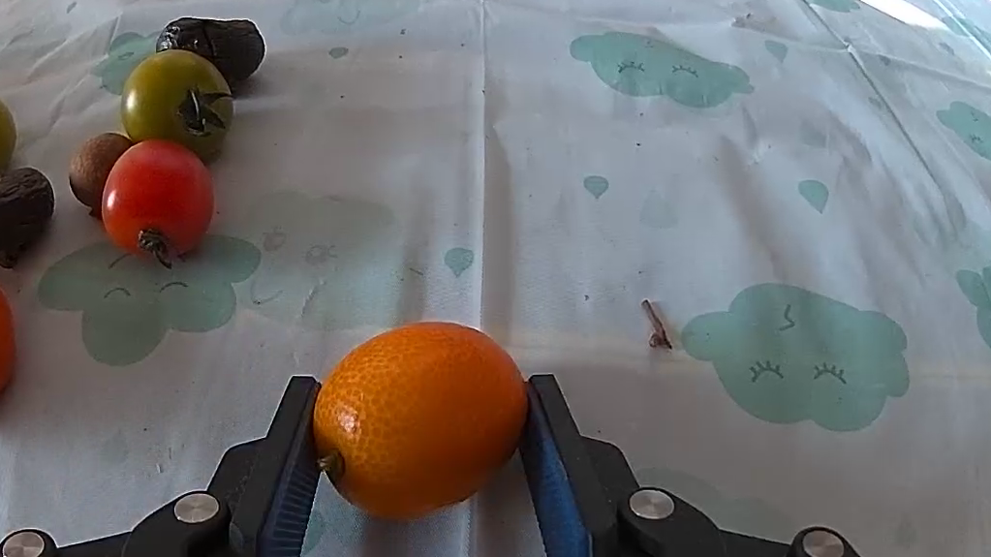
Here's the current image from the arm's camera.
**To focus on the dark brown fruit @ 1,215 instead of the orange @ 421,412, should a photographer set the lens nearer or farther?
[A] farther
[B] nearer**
[A] farther

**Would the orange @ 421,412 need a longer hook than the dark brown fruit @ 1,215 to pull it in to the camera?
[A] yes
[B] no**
[B] no

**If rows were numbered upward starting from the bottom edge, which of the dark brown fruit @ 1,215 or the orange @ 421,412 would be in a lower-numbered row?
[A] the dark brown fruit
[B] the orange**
[B] the orange

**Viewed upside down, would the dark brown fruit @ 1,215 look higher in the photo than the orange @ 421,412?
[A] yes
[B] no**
[B] no

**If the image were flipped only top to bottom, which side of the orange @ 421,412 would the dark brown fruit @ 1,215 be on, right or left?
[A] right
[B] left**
[B] left

